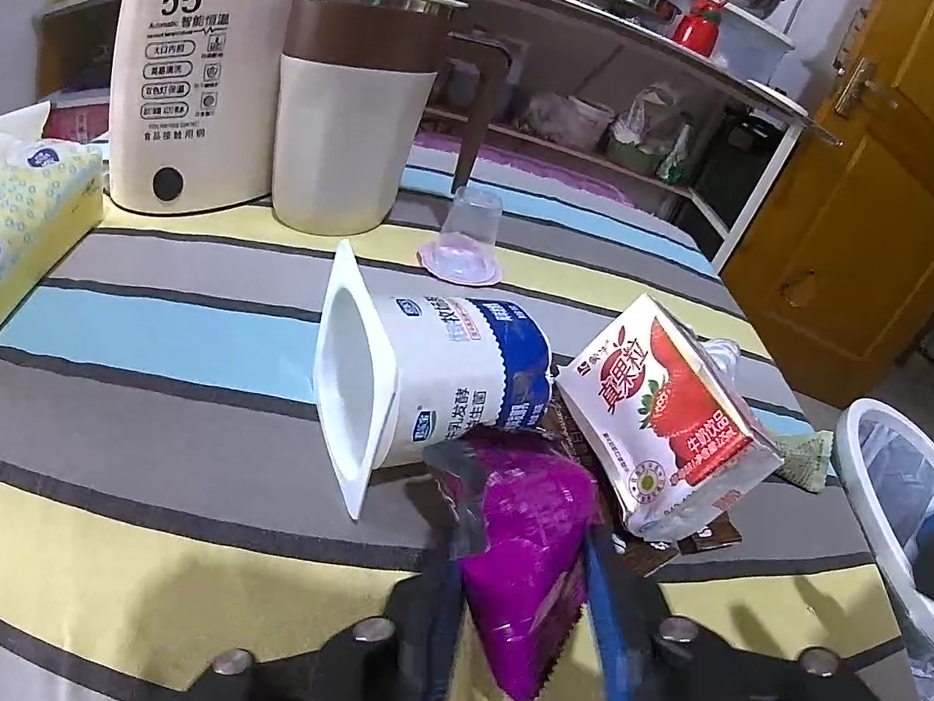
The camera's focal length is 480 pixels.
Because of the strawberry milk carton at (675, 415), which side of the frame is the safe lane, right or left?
left
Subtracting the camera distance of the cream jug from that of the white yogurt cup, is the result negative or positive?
negative
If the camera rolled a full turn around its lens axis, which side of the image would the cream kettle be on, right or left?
left
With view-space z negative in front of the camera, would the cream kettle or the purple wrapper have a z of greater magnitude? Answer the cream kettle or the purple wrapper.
the cream kettle
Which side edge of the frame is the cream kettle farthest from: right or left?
right
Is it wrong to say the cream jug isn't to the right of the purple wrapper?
no
